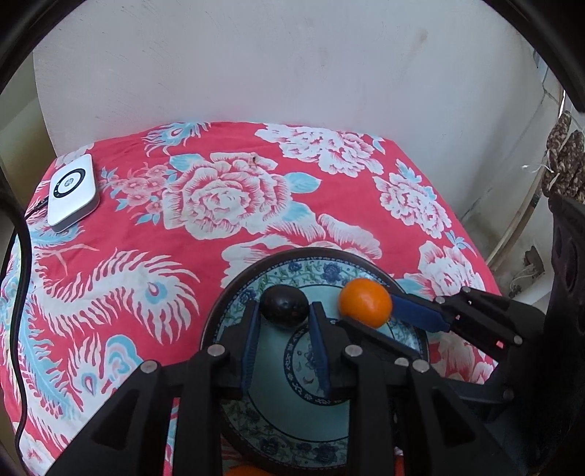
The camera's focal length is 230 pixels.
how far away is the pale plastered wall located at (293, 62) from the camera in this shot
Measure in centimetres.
20.0 centimetres.
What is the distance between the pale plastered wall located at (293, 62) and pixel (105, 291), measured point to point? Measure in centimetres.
29.9 centimetres.
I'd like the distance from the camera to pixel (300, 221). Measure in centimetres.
18.2 centimetres.
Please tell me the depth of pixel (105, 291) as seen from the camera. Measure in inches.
4.5 inches.
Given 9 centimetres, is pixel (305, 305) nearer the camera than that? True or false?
False.
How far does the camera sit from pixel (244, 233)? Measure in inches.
6.5 inches.
